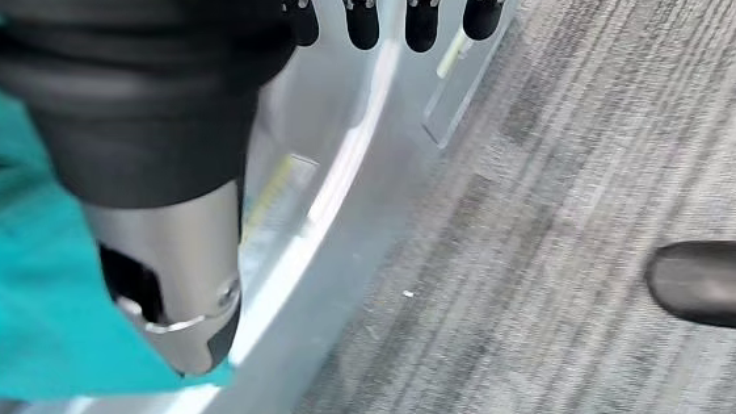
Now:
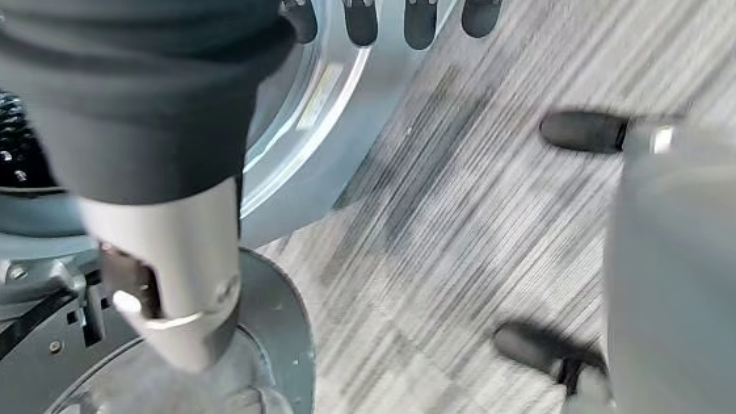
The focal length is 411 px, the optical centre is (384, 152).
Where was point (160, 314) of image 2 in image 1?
on the gripper
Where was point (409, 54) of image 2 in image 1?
[420, 156]
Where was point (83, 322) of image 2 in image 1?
out of view
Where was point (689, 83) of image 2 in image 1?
out of view
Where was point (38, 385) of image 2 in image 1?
out of view
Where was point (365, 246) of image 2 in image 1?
out of view
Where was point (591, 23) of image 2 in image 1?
[691, 108]
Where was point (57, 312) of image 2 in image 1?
out of view
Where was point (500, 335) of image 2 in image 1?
out of view
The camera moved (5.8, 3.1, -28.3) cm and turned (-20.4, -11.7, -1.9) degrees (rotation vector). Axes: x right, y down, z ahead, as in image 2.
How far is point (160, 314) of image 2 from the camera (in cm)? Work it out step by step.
In image 1: it moves with the camera, so can't triangulate
Estimated depth ≈ 7.3 cm
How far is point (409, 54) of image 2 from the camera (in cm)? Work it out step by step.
In image 1: (420, 156)
Lens distortion: small
With the camera's turn undone = (420, 156) rotated by (20.4, 11.7, 1.9) degrees = (516, 3)
Shift in x = 516 - 409 = 107 px
Pixels from centre = 516 - 384 = 132 px
Depth = (focal length · move right - pixels from centre · move ahead) / shift = (411 · 5.8 - 132 · (-28.3)) / 107 = (2383.8 - (-3735.6)) / 107 = 6119.4 / 107 = 57.2 cm
